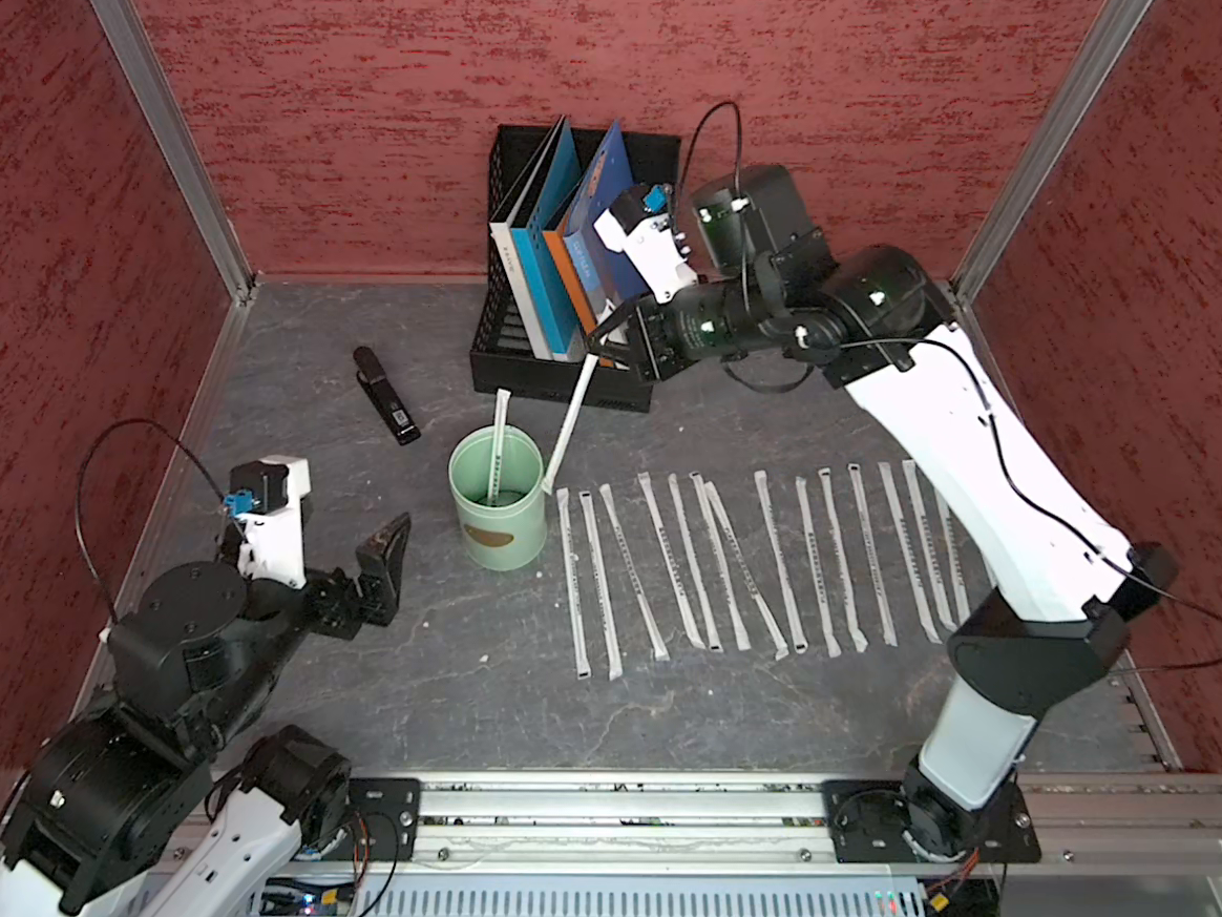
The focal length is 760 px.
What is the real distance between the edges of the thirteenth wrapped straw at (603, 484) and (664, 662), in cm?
23.0
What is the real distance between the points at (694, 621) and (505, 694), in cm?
23.0
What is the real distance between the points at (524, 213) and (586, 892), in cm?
69.5
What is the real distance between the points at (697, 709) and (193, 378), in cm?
85.1
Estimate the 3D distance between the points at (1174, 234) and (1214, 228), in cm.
5.3
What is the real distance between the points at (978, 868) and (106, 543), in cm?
99.9
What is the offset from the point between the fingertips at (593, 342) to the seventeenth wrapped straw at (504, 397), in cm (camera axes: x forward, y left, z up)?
18.4, 9.5, -5.9
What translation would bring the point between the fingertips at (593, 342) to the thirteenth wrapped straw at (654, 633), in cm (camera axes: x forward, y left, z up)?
20.3, -7.6, -33.1
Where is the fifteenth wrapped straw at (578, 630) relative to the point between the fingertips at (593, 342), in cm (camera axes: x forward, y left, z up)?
20.8, 1.1, -33.0
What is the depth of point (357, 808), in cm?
75.6
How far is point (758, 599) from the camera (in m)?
0.903
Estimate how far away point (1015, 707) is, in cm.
49.2
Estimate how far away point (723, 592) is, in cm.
90.6
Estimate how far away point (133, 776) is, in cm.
43.2
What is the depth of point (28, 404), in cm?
78.3
